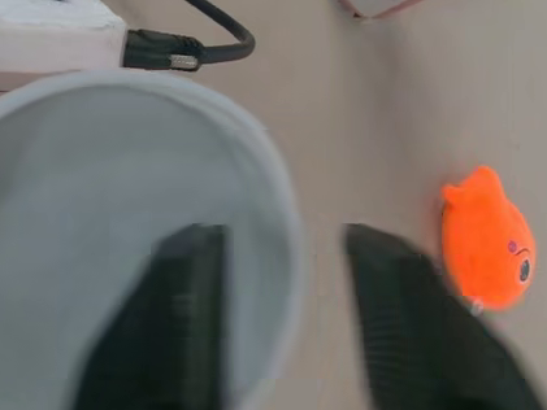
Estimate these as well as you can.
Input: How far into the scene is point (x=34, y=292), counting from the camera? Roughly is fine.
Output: 97 mm.
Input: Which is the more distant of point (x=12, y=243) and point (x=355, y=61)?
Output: Point (x=355, y=61).
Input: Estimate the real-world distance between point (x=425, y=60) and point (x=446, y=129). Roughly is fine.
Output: 56 mm.
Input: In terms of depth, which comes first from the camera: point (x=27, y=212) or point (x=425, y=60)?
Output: Point (x=27, y=212).
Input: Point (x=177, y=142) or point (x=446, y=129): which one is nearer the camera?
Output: Point (x=177, y=142).
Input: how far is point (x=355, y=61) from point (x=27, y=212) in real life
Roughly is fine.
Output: 295 mm.
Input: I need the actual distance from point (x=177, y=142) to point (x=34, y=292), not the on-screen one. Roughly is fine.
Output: 41 mm.
